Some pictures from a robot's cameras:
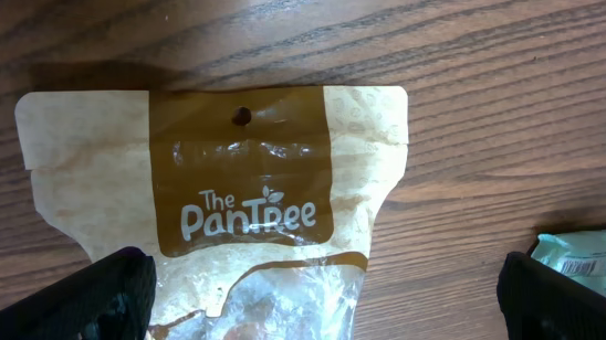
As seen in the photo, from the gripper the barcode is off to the right.
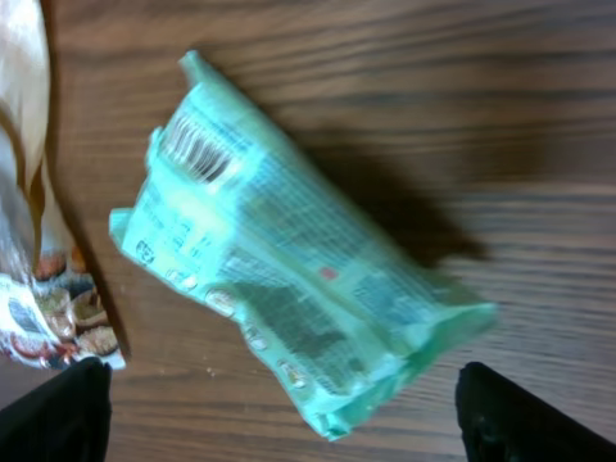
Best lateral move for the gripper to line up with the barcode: left.
